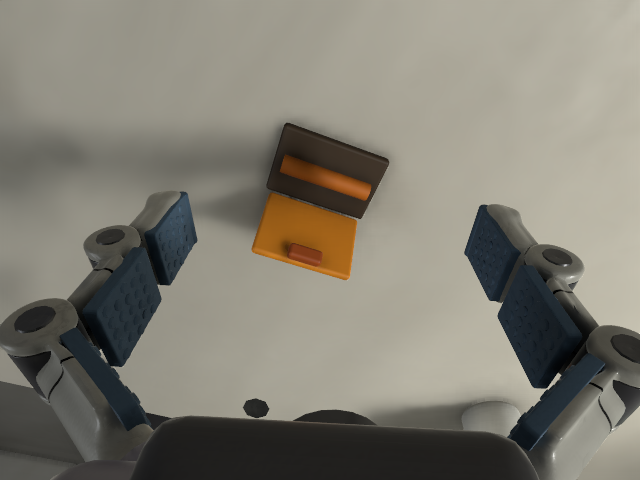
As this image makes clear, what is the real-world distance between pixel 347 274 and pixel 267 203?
2.31 inches

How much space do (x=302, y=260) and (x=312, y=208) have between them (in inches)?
1.46

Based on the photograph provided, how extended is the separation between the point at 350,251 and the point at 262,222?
0.050 m

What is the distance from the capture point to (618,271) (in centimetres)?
23.8

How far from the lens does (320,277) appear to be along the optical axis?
0.254 meters

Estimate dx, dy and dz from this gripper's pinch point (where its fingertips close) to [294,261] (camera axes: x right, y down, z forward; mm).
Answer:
(-18, 18, 48)

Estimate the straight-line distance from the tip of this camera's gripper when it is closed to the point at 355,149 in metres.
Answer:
0.069

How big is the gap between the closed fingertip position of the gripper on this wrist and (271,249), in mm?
56

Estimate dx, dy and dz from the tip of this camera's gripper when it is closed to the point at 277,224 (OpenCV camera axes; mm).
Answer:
(-27, -1, 55)

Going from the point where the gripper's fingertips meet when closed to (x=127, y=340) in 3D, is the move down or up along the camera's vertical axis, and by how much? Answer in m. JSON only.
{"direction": "down", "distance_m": 0.035}

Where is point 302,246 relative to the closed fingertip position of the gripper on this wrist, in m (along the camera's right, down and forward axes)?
(-0.013, 0.010, 0.046)

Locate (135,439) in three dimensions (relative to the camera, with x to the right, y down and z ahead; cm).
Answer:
(-3.5, 3.8, 6.9)

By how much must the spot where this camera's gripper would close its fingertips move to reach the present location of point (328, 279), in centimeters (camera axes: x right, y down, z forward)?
(0.2, 3.5, 11.5)

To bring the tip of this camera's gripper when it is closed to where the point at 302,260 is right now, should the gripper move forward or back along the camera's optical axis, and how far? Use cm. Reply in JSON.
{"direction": "forward", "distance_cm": 4.4}

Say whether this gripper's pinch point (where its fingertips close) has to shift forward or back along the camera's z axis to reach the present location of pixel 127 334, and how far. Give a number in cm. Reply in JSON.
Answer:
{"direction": "back", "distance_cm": 4.0}

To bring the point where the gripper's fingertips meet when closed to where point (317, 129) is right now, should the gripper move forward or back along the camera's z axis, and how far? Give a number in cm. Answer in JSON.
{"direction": "forward", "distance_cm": 5.3}

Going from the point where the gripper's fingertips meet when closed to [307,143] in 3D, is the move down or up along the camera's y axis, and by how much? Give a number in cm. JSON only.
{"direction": "up", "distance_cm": 4.4}

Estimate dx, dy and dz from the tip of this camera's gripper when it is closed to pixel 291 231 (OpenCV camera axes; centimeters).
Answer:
(-2.0, 0.3, 5.5)

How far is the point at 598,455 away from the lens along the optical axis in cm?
38.2

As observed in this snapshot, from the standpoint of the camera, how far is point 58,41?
0.173 m
